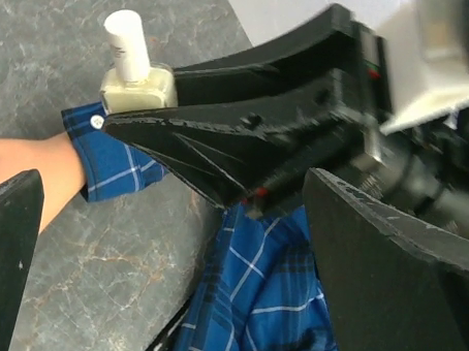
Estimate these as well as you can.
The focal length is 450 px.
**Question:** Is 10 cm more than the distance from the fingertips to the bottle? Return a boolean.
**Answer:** True

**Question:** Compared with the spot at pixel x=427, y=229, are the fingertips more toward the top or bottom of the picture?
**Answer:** Top.

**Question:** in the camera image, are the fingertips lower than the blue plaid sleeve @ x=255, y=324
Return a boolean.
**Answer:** False.

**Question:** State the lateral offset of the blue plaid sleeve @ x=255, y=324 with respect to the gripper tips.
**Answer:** Right 8.1 cm.

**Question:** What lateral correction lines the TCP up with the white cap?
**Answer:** Left 2.2 cm.

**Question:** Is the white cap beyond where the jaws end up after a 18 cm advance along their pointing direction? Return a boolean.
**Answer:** False

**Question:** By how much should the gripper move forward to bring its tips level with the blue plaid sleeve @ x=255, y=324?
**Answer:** About 5.2 cm.

